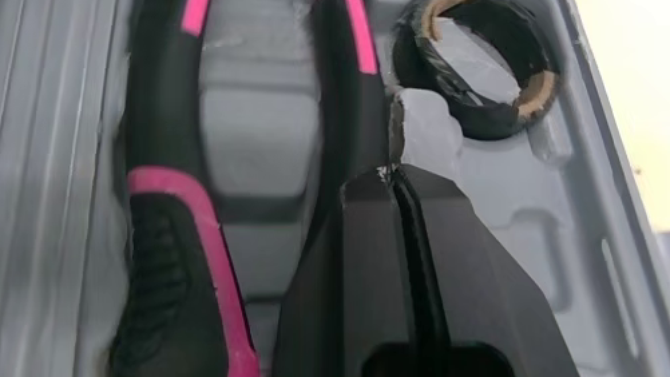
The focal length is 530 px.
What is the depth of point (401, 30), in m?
0.138
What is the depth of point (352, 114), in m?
0.111
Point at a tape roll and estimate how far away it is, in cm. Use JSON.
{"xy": [475, 66], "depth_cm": 13.8}
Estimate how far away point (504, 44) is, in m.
0.147
